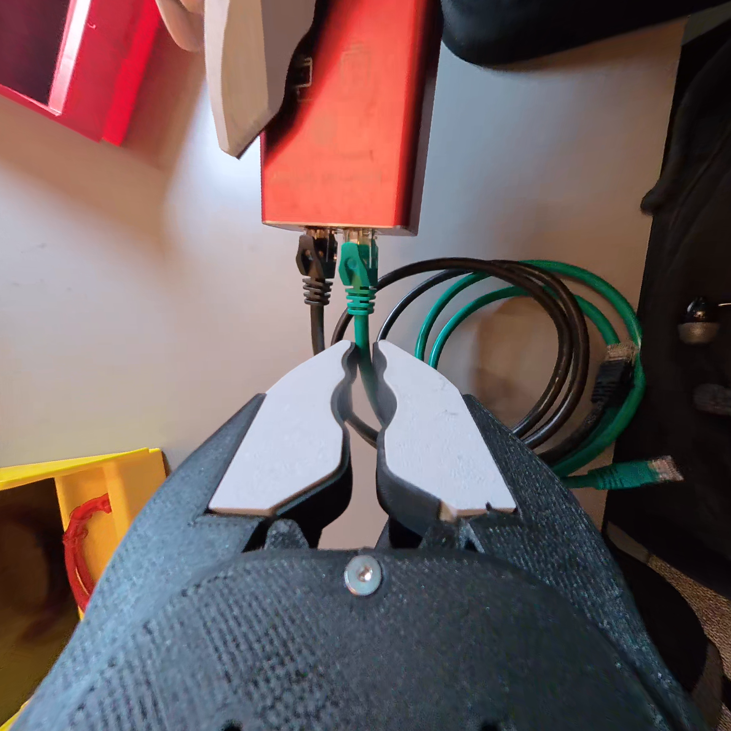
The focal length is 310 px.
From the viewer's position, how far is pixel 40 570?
28.4 centimetres

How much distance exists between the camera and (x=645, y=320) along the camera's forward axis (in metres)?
0.164

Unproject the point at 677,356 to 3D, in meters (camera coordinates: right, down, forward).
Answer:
(0.150, -0.004, 0.147)

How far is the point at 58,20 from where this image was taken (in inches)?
10.07

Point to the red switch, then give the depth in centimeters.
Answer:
(348, 130), 9.5 centimeters

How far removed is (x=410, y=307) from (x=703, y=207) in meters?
0.148

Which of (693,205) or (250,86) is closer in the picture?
(250,86)

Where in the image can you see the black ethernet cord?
(554, 316)

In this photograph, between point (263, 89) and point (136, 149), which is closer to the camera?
point (263, 89)

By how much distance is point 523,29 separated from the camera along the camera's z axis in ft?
0.547

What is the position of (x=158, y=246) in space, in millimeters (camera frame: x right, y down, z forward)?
(-174, -100, 258)

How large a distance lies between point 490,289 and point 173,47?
310mm

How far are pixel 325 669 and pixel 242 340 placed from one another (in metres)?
0.231

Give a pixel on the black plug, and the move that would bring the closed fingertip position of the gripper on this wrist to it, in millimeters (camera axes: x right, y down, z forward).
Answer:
(314, 263), offset (-19, -30, -28)

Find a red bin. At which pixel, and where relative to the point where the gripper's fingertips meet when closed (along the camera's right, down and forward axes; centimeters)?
(79, 71), offset (-18.9, -18.6, 5.9)

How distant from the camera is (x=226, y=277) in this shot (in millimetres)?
243

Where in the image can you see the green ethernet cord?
(362, 336)

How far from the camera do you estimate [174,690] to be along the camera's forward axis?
0.127 ft

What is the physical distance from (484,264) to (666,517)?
0.183 m

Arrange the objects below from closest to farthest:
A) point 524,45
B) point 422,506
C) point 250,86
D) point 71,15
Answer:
point 422,506 < point 250,86 < point 524,45 < point 71,15

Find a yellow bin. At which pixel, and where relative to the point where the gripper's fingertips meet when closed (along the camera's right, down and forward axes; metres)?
(114, 486), offset (-0.179, 0.096, 0.075)

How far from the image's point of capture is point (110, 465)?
0.219 m

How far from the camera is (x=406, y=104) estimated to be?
0.289ft
